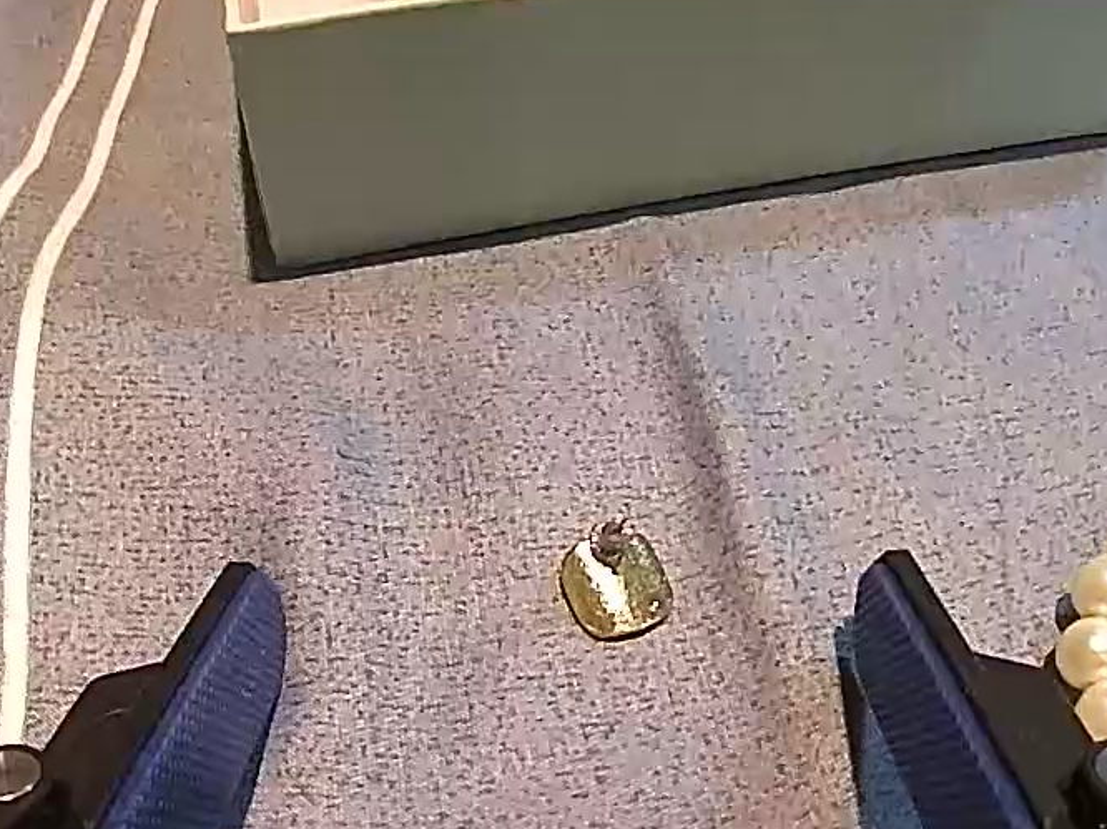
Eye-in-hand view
> narrower than 2.9cm, the small gold pendant? (yes/no)
yes
> Estimate the camera's range to the small gold pendant. A rough figure will do.
13cm
